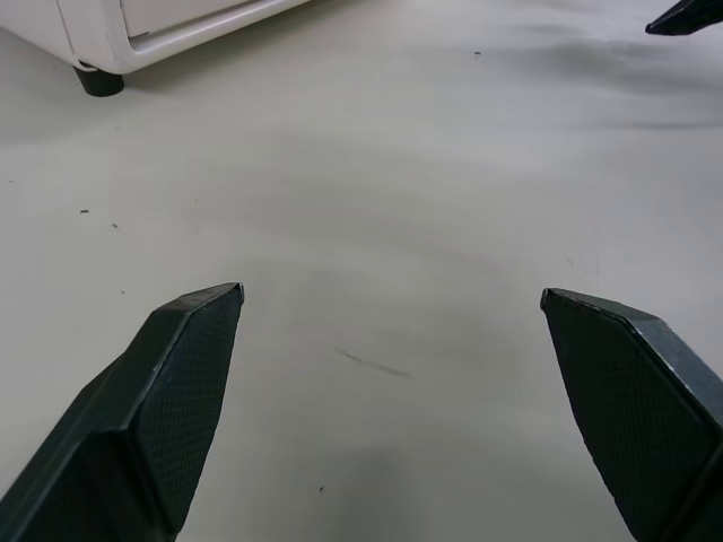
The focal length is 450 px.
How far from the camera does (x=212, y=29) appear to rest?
237mm

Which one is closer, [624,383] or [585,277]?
[624,383]

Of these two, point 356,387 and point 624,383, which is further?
point 356,387

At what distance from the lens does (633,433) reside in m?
0.069

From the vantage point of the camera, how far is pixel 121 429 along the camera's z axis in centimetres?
5.6

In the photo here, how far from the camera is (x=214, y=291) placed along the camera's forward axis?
0.310 ft

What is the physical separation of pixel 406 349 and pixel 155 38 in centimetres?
19.7

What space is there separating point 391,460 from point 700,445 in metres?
0.075

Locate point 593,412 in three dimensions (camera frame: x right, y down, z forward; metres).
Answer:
(0.042, 0.025, 0.079)

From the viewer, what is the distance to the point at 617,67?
309 millimetres

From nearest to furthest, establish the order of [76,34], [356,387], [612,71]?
[356,387] < [76,34] < [612,71]

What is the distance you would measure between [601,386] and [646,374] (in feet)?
0.037

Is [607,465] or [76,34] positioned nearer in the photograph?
[607,465]

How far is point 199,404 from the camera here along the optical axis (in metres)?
0.074

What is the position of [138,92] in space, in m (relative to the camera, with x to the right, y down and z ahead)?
(-0.122, -0.099, 0.242)

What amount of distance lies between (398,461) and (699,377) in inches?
2.96

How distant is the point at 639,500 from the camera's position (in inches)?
2.63

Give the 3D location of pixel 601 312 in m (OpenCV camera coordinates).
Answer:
(0.043, 0.007, 0.079)

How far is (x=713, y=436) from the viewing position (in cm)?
5.6

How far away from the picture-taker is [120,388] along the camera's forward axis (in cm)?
6.1

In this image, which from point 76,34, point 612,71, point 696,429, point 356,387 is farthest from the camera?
point 612,71

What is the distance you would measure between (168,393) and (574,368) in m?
0.073

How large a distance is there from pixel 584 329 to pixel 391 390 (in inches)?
2.55
